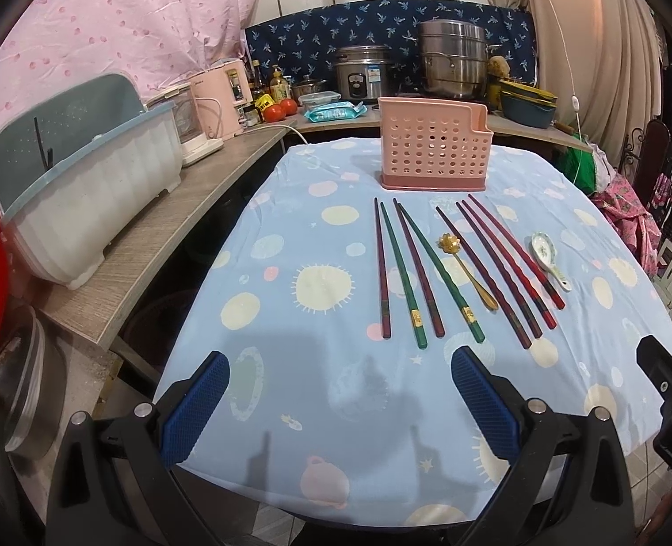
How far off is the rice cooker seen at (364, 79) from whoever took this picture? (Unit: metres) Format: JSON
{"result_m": 0.847}

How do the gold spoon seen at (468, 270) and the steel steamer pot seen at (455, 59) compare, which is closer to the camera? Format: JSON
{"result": "gold spoon"}

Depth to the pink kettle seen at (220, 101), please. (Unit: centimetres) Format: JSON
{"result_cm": 63.1}

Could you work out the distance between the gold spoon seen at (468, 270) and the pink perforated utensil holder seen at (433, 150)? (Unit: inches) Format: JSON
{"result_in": 8.0}

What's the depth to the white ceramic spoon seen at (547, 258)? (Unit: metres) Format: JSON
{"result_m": 0.273}

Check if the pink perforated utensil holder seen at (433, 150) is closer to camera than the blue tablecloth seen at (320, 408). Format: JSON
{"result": false}

